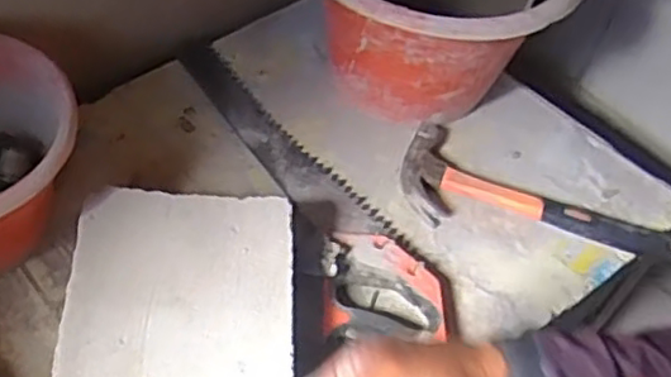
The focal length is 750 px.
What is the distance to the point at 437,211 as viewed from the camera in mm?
834

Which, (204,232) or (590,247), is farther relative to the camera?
(590,247)

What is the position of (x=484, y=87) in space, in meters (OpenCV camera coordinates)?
(0.165, -0.114, 0.899)

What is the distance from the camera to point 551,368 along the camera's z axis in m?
0.438

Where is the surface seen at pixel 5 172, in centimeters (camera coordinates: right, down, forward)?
(-33.8, -1.7, 73.3)

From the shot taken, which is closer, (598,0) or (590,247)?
(590,247)

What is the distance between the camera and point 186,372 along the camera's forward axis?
608mm

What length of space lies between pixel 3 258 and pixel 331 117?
0.415 m

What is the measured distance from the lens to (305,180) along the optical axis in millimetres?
844

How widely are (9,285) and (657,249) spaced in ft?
2.166

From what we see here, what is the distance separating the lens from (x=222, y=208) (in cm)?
70.4

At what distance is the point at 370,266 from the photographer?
76.1 centimetres

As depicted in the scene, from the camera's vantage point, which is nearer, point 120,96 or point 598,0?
point 120,96

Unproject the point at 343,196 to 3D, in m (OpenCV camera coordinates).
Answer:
(0.007, 0.009, 0.839)

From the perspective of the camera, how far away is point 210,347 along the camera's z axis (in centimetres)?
62.2

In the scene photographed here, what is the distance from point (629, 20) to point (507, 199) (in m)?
0.361

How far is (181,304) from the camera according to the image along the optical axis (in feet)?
2.106

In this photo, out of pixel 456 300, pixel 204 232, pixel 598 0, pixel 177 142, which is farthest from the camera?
pixel 598 0

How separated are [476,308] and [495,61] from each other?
0.865ft

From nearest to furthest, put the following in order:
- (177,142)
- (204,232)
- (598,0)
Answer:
(204,232), (177,142), (598,0)

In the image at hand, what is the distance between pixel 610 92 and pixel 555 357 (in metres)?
0.753

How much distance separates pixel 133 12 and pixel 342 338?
553mm

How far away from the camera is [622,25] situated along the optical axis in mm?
1053
